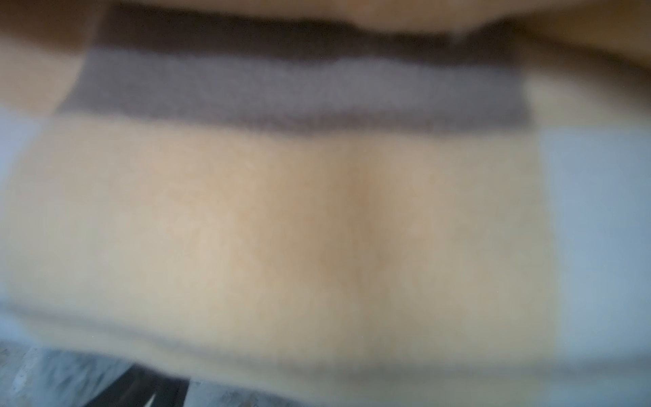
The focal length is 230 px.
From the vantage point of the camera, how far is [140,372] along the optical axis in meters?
0.070
